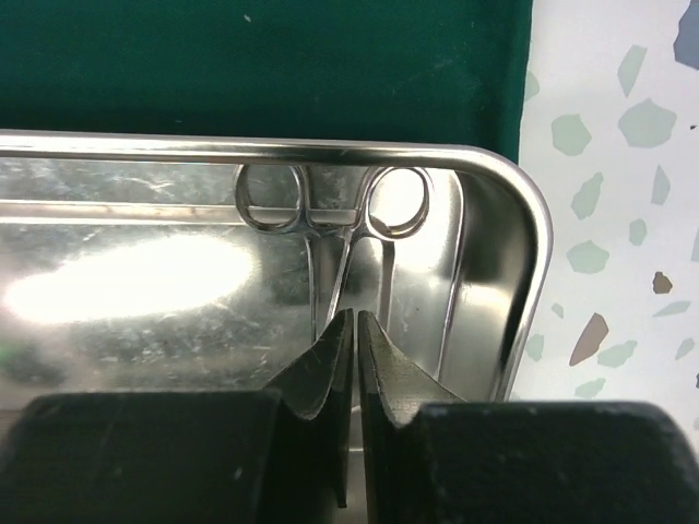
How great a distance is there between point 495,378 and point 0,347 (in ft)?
0.600

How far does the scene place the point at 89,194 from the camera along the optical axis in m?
0.139

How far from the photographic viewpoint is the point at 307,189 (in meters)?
0.143

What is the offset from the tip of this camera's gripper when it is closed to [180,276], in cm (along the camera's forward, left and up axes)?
(0.6, 6.3, 1.5)

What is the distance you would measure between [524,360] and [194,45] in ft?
0.565

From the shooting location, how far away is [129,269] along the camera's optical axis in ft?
0.499

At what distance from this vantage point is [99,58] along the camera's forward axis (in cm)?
12.2

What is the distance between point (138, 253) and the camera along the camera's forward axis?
15.0cm

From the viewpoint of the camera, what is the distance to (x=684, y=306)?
18.1cm

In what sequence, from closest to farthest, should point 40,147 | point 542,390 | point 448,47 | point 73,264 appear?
point 40,147 → point 448,47 → point 73,264 → point 542,390

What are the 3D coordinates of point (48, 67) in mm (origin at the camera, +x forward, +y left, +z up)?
(122, 89, 58)

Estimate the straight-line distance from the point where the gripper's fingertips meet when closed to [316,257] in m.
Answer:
0.026

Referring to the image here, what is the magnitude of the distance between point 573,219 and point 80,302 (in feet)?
0.607

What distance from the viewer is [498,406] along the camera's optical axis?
0.033 meters

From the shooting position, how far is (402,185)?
0.145m

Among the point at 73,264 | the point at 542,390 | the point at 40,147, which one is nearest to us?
the point at 40,147

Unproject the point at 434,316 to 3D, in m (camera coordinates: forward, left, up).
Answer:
(0.169, -0.030, -0.019)

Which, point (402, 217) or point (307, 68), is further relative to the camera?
point (402, 217)

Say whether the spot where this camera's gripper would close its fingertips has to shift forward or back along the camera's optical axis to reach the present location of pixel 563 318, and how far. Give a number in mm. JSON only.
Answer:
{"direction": "forward", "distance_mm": 29}

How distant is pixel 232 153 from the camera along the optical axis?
0.101 m

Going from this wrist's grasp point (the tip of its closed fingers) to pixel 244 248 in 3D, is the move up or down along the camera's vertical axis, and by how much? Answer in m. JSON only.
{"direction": "up", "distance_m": 0.025}

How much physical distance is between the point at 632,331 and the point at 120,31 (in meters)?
0.219

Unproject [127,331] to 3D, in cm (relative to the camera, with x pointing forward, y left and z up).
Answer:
(16.3, 8.8, -2.4)

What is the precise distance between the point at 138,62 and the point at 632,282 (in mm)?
194

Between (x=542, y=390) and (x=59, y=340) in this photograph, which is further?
(x=542, y=390)

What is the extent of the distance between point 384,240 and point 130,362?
4.41 inches

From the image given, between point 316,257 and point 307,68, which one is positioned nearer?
point 307,68
